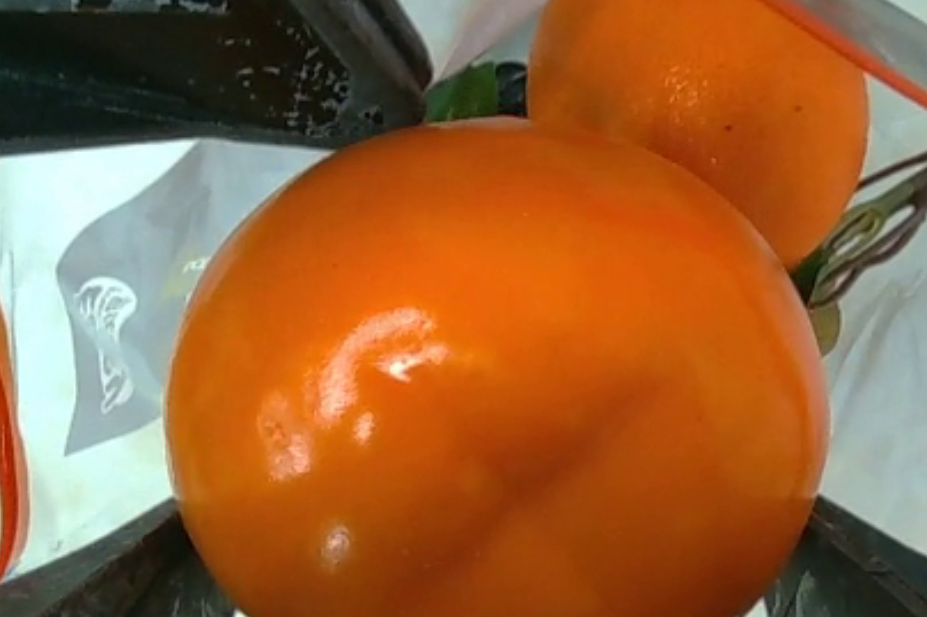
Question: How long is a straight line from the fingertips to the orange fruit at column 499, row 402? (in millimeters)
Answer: Around 59 mm, I'd say.

